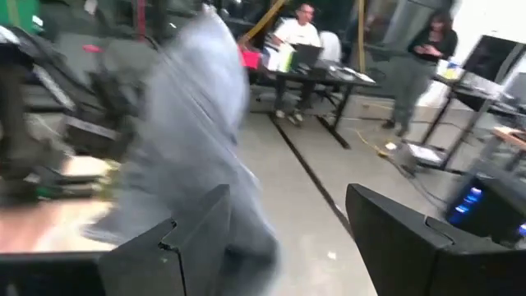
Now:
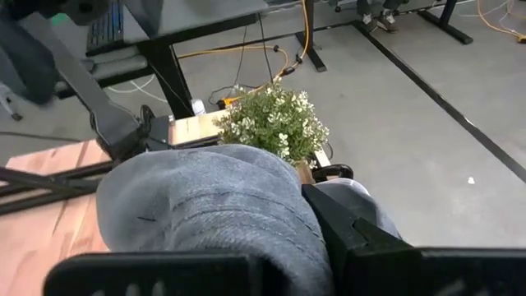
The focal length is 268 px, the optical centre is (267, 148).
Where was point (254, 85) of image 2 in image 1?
hidden
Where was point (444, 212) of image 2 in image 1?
[306, 281]
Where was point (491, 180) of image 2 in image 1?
[345, 257]
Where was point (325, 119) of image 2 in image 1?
hidden
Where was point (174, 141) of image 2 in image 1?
[65, 172]
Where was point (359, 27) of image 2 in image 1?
[272, 117]
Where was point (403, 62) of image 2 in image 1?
[300, 152]
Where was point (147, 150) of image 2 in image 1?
[32, 174]
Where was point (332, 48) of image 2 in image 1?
[245, 129]
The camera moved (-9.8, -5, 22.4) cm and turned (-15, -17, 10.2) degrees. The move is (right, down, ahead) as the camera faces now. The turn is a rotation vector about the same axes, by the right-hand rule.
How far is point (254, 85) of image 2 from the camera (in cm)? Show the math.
In image 1: hidden, so can't triangulate
Estimated depth ≈ 235.0 cm
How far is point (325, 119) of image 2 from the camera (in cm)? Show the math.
In image 1: hidden, so can't triangulate
Estimated depth ≈ 195.4 cm
